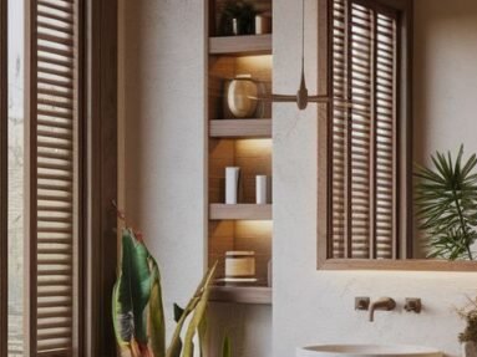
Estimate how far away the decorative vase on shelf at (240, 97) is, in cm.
565.2
